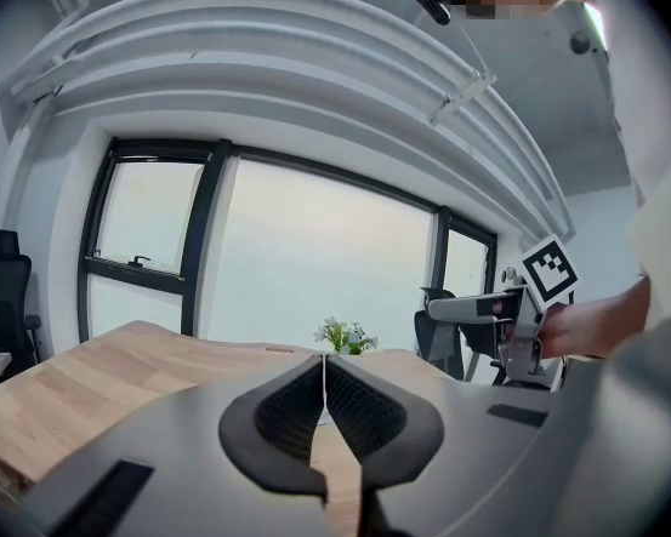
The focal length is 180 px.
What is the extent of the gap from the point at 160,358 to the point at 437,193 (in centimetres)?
173.2

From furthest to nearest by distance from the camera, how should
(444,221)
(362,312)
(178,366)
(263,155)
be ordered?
(444,221) > (362,312) > (263,155) > (178,366)

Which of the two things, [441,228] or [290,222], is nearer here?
[290,222]

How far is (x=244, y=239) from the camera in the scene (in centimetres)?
100.6

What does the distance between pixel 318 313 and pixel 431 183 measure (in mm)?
1131

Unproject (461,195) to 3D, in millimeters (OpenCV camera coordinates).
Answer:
(902, -514, 1125)

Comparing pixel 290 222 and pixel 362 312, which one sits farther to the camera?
pixel 362 312

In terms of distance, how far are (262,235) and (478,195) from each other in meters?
1.598

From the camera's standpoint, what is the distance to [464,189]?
3.649 feet

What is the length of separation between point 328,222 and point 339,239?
13.2cm

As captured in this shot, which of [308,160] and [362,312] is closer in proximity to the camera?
[308,160]

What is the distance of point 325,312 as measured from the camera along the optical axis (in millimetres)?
1178

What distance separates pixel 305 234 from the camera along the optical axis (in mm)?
1120

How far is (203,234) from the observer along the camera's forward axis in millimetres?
836

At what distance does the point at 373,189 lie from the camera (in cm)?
123.1

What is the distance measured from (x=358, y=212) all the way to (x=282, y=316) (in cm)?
85.9

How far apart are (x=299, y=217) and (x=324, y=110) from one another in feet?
2.060

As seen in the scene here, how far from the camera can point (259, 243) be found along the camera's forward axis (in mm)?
1034

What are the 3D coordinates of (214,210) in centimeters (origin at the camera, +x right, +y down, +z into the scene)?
(-69.2, -33.8, 89.8)

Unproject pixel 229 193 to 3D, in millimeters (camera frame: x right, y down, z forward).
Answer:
(-632, -459, 958)

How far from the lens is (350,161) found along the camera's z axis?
1021mm

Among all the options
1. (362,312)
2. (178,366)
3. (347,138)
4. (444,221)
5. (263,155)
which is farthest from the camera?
(444,221)

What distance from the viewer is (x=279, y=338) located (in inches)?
42.81
